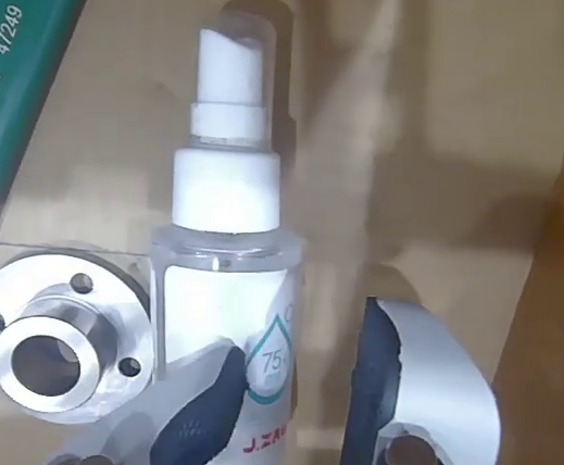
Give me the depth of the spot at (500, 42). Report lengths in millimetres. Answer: 158 millimetres
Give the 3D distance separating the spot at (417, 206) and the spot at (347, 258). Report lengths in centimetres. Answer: 2.7 centimetres
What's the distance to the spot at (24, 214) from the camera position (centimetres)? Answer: 15.5 centimetres
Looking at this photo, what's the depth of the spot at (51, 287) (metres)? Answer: 0.153 metres
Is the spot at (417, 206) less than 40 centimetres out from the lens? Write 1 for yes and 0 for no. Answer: 1
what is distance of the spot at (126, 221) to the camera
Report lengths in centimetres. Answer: 15.8 centimetres
